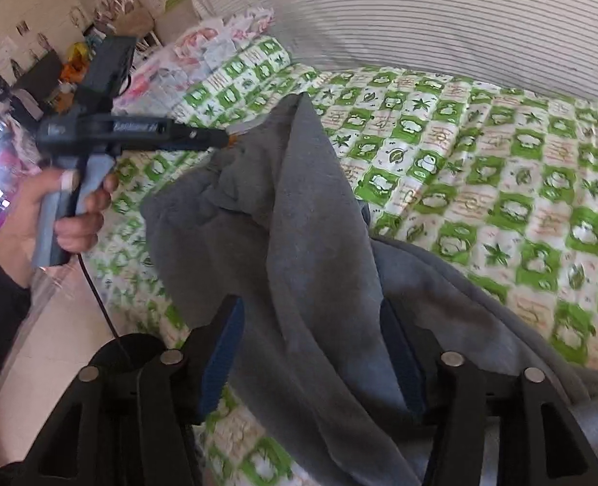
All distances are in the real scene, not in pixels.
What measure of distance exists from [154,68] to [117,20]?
1.362 metres

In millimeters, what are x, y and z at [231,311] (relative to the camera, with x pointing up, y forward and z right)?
(-25, 105, -25)

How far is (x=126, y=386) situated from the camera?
69 millimetres

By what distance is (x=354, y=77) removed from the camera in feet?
1.428

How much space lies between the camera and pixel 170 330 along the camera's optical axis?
12.16 inches

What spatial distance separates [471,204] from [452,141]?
0.332 feet

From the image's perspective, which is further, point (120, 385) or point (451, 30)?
point (451, 30)

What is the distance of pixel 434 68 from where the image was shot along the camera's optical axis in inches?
15.91

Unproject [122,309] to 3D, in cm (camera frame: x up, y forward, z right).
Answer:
(-10.0, 37.0, -25.5)

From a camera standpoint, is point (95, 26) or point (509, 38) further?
point (95, 26)

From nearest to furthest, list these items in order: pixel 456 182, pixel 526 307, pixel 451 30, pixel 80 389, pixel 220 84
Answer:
pixel 80 389, pixel 526 307, pixel 456 182, pixel 451 30, pixel 220 84

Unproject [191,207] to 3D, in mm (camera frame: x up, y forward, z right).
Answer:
(43, 358, -136)

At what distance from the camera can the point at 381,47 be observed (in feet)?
1.433

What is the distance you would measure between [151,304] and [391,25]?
0.570 m

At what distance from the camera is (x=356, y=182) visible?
0.325 m

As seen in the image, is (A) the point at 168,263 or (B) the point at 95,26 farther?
(B) the point at 95,26

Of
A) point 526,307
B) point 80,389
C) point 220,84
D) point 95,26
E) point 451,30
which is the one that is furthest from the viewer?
point 95,26

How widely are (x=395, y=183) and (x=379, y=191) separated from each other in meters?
0.022

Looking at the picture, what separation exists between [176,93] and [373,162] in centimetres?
36.3

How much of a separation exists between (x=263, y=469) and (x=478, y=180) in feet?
1.060

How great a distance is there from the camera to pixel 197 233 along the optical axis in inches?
13.30

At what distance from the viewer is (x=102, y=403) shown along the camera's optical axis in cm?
5.7

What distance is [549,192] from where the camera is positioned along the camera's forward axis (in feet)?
0.661
